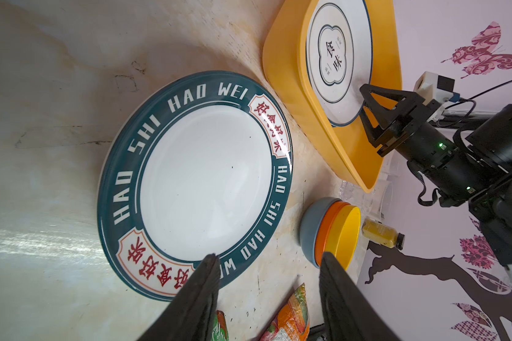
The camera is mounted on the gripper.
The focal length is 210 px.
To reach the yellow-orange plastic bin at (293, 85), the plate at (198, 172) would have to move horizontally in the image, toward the right.
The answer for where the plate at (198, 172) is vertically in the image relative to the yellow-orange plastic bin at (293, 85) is down.
